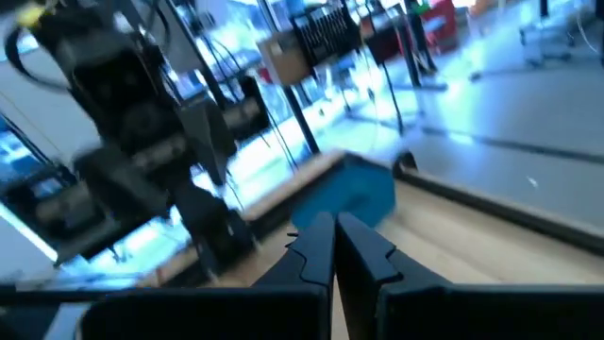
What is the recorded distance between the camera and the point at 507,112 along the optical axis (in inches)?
90.66

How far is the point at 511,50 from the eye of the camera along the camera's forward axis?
10.572 feet

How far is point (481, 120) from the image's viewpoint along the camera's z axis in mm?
2356

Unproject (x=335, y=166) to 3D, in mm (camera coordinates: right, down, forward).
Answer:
(71, -8, 794)

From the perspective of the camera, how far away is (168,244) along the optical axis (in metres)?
2.54

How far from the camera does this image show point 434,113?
274.4cm

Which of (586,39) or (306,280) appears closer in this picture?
(306,280)

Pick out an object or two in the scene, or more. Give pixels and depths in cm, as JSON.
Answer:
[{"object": "teal tray", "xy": [354, 194], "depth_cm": 67.3}]

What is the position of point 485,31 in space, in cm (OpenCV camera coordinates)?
(234.9, -182.7, 401.8)

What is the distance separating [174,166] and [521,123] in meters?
2.49

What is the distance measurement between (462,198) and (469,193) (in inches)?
0.60

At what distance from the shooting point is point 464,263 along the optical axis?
436 millimetres

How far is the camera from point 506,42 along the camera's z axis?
3.47 metres

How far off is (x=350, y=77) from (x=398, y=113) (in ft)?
3.44

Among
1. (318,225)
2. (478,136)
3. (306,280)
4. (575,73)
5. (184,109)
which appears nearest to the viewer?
(306,280)

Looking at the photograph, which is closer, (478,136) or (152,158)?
(152,158)

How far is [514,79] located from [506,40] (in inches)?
45.94

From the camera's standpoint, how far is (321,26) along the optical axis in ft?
7.23
